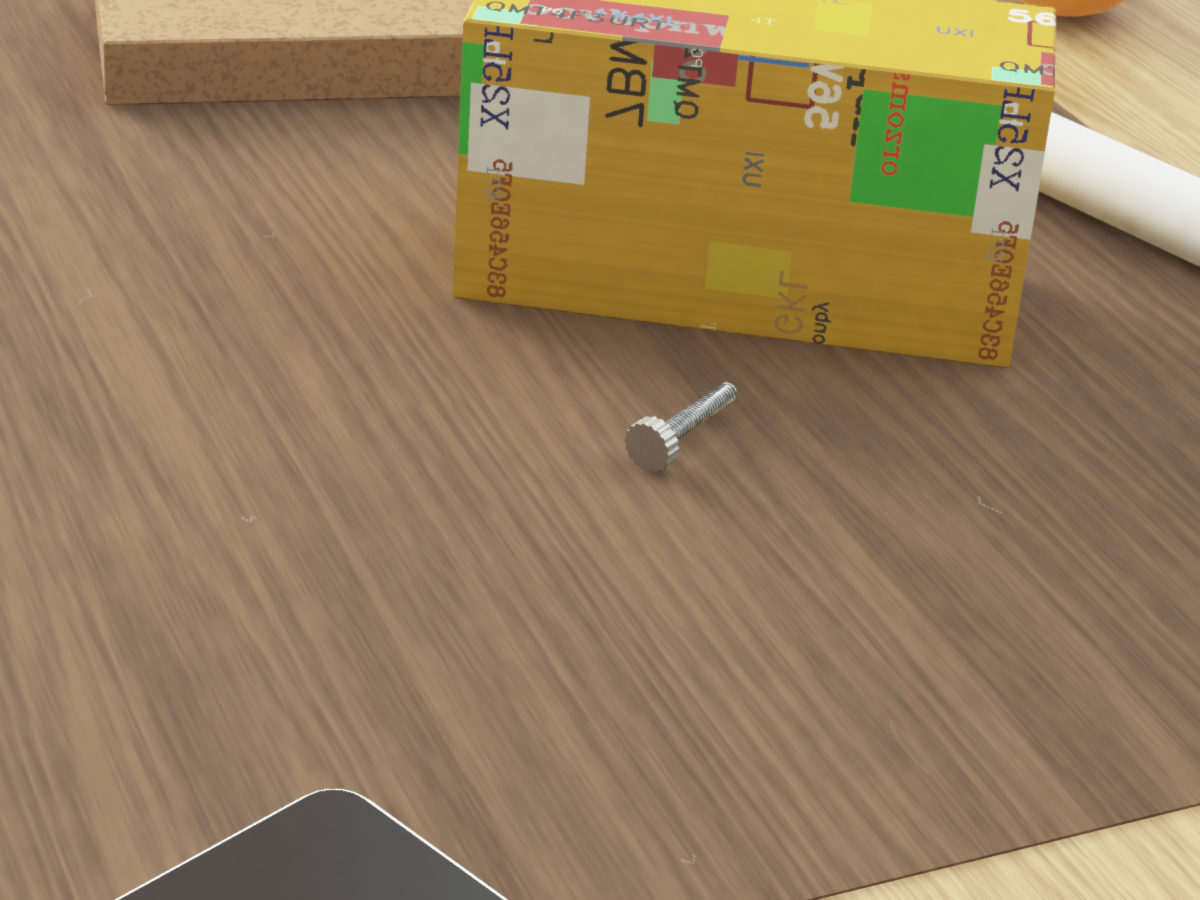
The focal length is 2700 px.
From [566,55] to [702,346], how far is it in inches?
3.69

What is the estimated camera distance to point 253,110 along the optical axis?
0.895 metres

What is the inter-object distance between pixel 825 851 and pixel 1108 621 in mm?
122

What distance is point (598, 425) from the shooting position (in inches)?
29.04

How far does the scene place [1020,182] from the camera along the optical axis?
0.748 meters

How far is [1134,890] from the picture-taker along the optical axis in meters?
0.588

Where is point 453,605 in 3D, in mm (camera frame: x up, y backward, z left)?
(-38, -661, 36)

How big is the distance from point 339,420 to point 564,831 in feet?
0.587

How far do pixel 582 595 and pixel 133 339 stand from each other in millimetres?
172

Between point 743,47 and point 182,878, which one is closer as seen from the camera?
point 182,878

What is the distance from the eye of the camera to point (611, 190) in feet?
2.518

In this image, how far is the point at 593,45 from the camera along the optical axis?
2.445ft

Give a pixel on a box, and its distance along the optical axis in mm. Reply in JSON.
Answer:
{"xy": [758, 165], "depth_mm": 757}

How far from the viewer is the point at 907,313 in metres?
0.774

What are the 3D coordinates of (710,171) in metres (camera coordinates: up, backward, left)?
(0.079, -0.760, -0.031)

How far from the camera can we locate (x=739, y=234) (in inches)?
30.26

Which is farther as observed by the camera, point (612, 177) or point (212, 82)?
point (212, 82)

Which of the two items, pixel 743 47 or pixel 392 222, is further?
pixel 392 222
